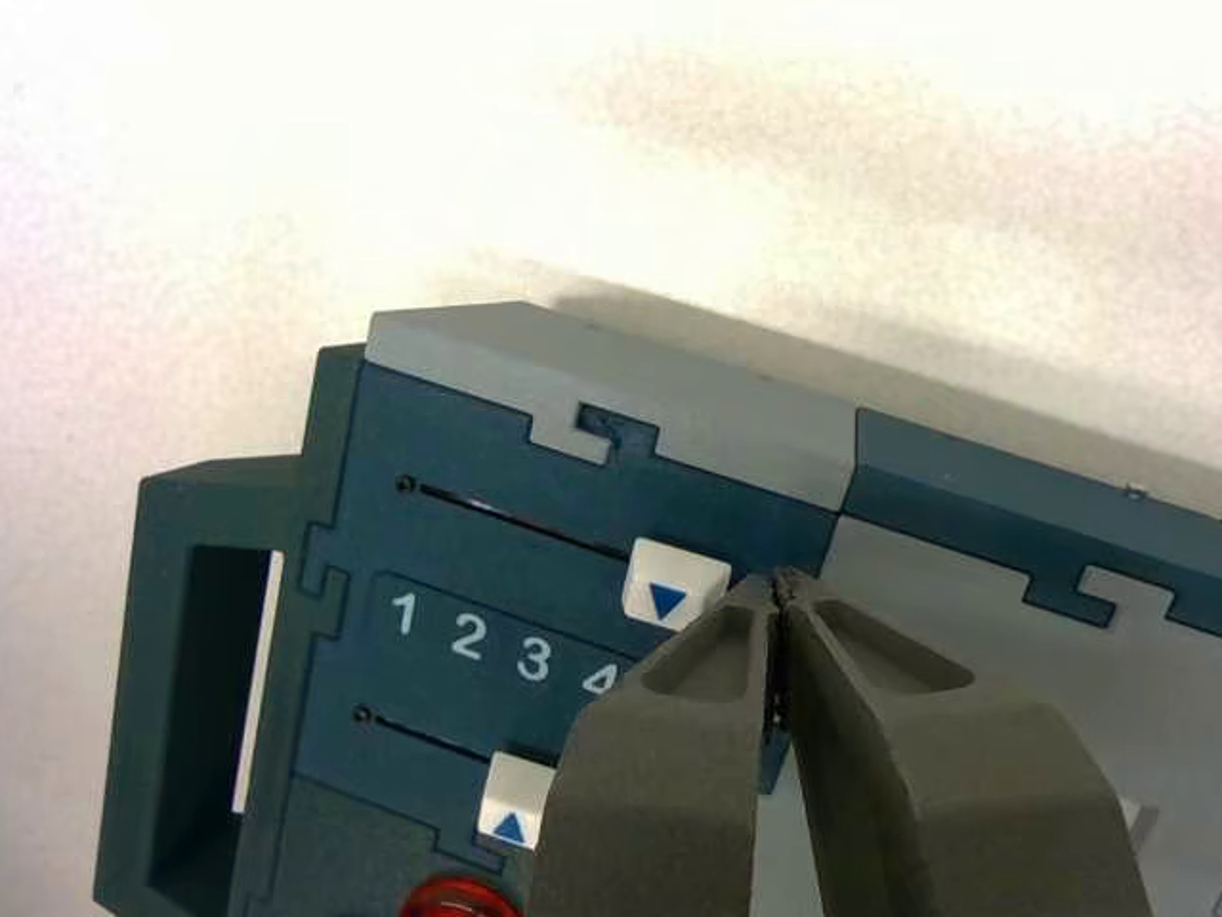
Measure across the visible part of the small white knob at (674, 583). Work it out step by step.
Physical span ≈ 1.4 cm
Endpoints: (662, 626), (684, 551)
Span in pixels = √((684 - 662)² + (626 - 551)²) = 78 px
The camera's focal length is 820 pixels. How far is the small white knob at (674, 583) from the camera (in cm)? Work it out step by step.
Distance = focal length × physical span / span in pixels = 820 × 1.4 / 78 = 14.7 cm
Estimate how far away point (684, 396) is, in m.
0.160
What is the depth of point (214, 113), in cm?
24.4
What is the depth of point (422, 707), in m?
0.172
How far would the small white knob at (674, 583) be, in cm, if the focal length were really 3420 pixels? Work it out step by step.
Distance = focal length × physical span / span in pixels = 3420 × 1.4 / 78 = 61.4 cm
